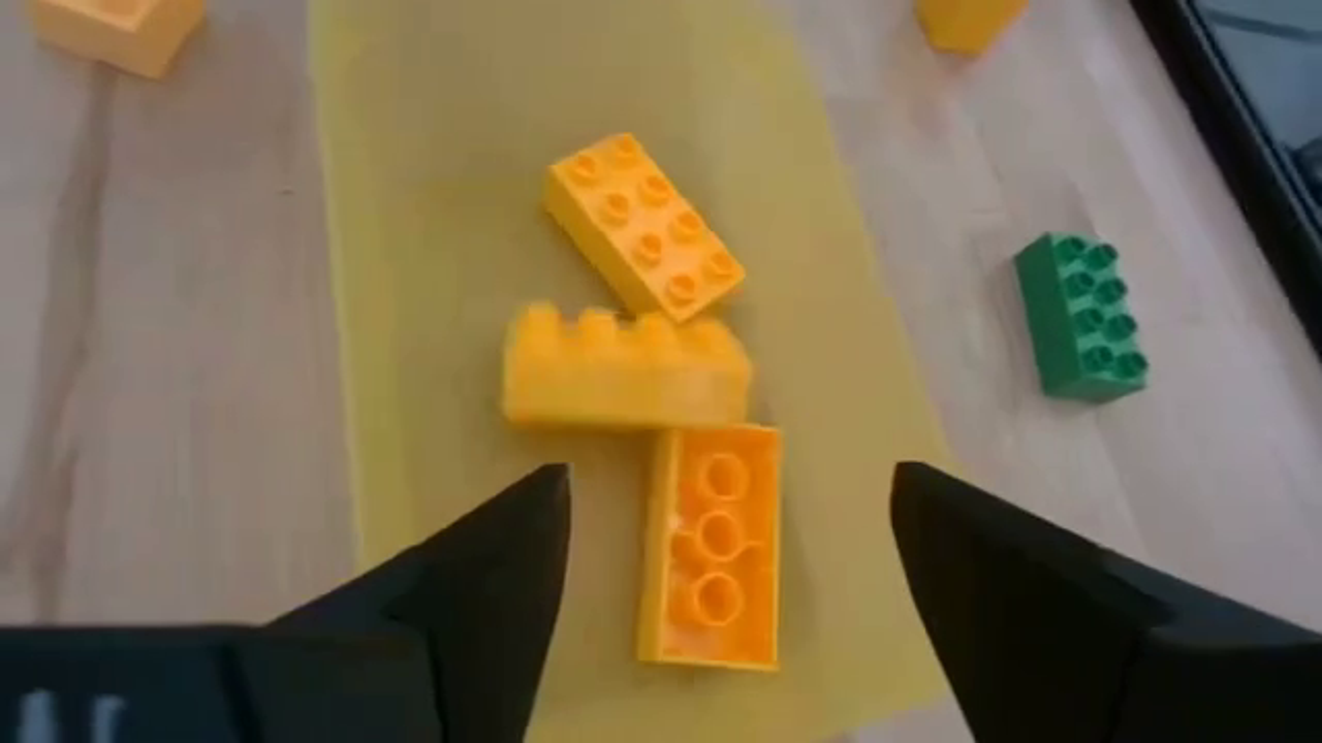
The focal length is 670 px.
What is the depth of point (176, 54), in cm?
19.9
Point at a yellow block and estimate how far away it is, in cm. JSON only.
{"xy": [713, 502], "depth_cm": 17.3}
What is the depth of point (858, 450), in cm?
21.8
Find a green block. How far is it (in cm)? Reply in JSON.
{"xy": [1089, 358], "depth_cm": 23.8}
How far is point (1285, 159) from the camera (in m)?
0.33
